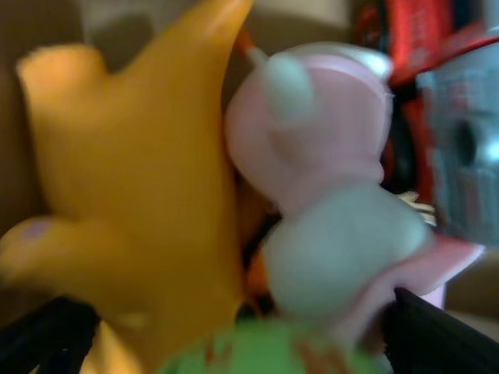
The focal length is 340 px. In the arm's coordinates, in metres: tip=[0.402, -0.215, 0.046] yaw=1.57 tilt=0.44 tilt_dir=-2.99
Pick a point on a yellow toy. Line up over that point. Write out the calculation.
Yellow toy: at (133, 248)
Where the gripper would land: (230, 307)
Error right in the image: about -0.026 m
Error up in the image: about 0.018 m
Image right, in the arm's axes = (cos(yaw), sin(yaw)) = (cos(1.57), sin(1.57)) = (0.001, 1.000)
Image up, in the arm's axes = (-sin(yaw), cos(yaw)) = (-1.000, 0.001)
Move = error right * image right + error up * image up = -0.026 * (0.001, 1.000) + 0.018 * (-1.000, 0.001) = (-0.018, -0.026) m
New position = tip + move = (0.402, -0.215) + (-0.018, -0.026) = (0.384, -0.241) m
Length of the move = sqrt((-0.018)^2 + (-0.026)^2) = 0.032 m
Lined up before the move (within 0.02 m)? 0.032 >= 0.02, so no
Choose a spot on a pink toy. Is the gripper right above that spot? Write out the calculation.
Pink toy: at (352, 247)
Where the gripper would land: (230, 307)
Error right in the image: about 0.029 m
Error up in the image: about 0.021 m
Image right, in the arm's axes = (cos(yaw), sin(yaw)) = (cos(1.57), sin(1.57)) = (0.001, 1.000)
Image up, in the arm's axes = (-sin(yaw), cos(yaw)) = (-1.000, 0.001)
Move = error right * image right + error up * image up = 0.029 * (0.001, 1.000) + 0.021 * (-1.000, 0.001) = (-0.021, 0.029) m
New position = tip + move = (0.402, -0.215) + (-0.021, 0.029) = (0.381, -0.186) m
Length of the move = sqrt((-0.021)^2 + 0.029^2) = 0.036 m
Lined up (within 0.02 m)? 0.036 >= 0.02, so no
